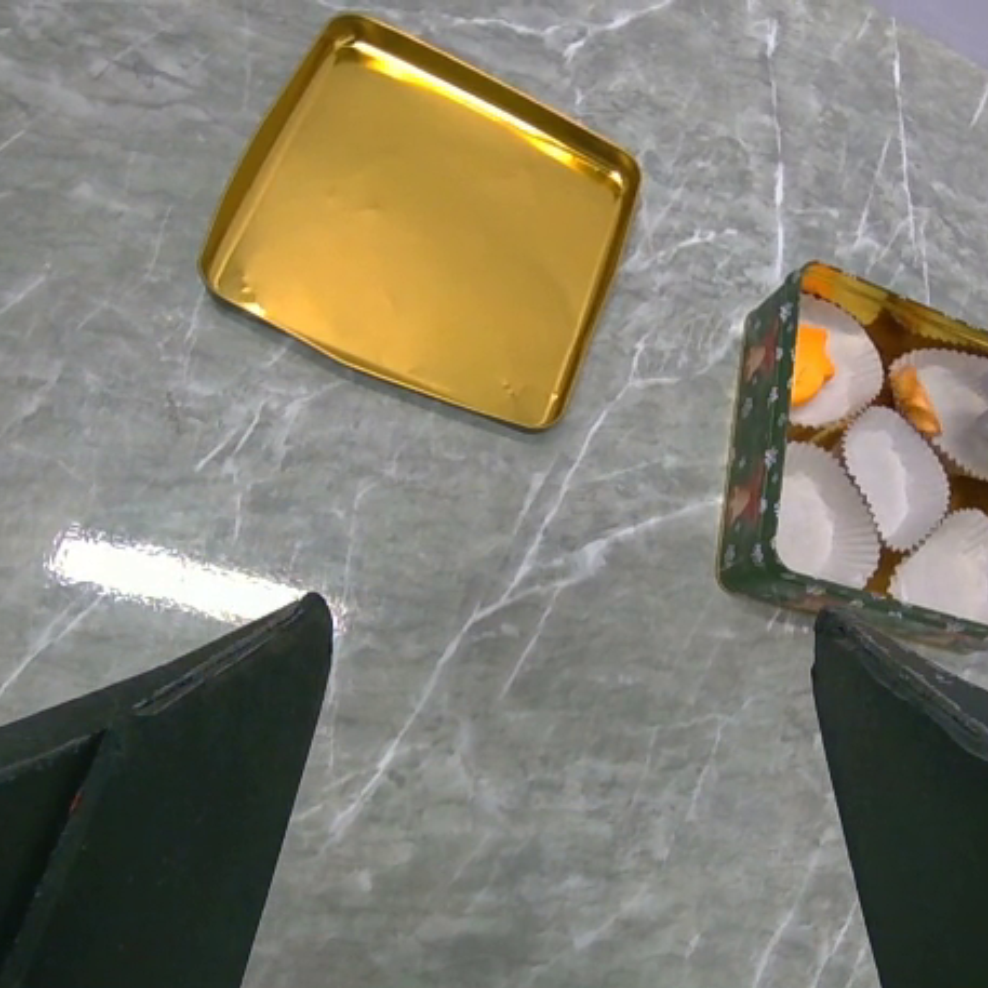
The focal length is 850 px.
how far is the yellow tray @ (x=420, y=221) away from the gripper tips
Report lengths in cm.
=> approx 32.8 cm
